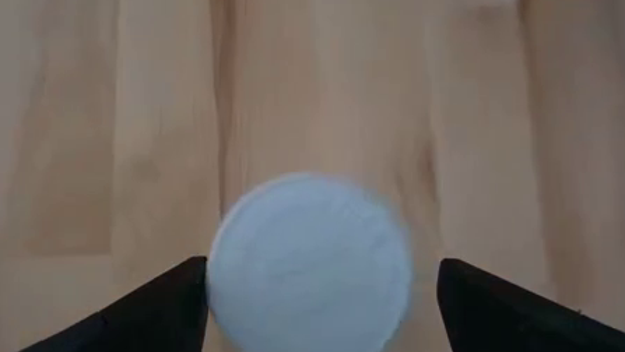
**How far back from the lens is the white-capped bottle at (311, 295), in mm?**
About 97mm.

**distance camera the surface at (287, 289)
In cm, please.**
About 9.7cm.

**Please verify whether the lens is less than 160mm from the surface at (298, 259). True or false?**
True.

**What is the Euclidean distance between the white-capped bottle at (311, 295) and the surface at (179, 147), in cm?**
About 12.3cm.

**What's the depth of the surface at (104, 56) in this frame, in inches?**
About 8.2in.

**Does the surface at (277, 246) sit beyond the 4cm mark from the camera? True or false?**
True.

